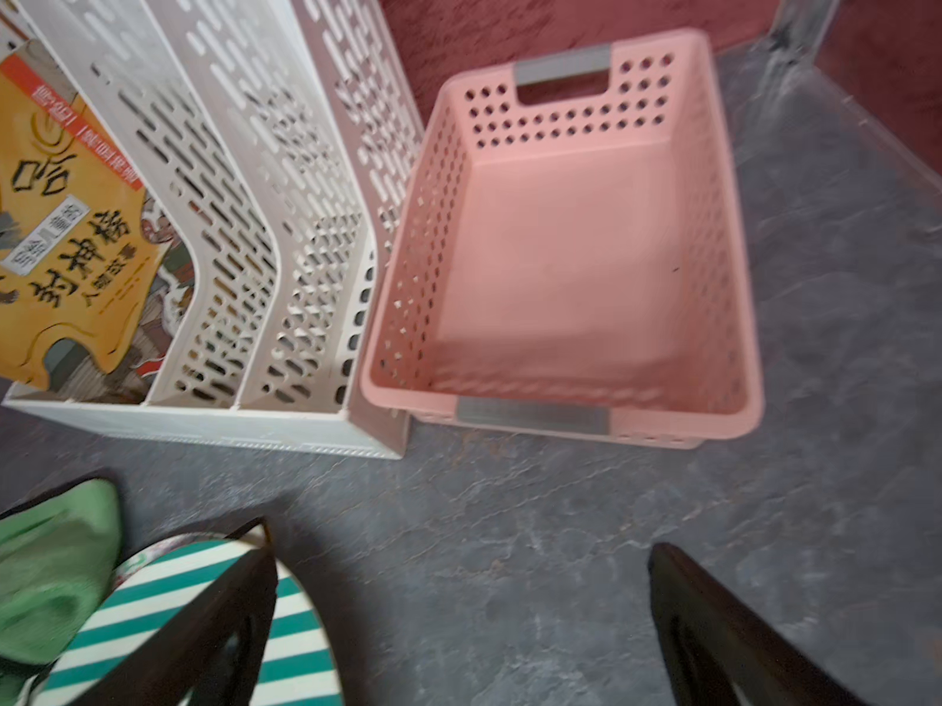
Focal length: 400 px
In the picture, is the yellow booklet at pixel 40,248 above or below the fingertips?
above
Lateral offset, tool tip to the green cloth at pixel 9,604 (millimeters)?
left by 314 mm
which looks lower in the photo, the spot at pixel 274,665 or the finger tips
the spot at pixel 274,665
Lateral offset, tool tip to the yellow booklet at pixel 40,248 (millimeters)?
left by 275 mm
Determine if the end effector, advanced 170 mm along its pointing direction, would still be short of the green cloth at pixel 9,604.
no
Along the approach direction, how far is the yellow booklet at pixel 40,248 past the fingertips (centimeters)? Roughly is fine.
approx. 19 cm
